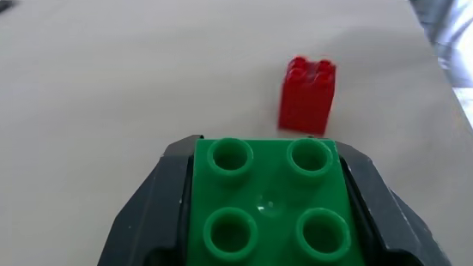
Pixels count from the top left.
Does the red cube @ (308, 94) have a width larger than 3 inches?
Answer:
No
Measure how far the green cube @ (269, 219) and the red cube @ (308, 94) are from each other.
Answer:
6.2 inches
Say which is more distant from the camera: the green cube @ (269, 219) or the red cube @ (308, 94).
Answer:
The red cube
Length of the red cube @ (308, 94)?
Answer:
1.9 inches
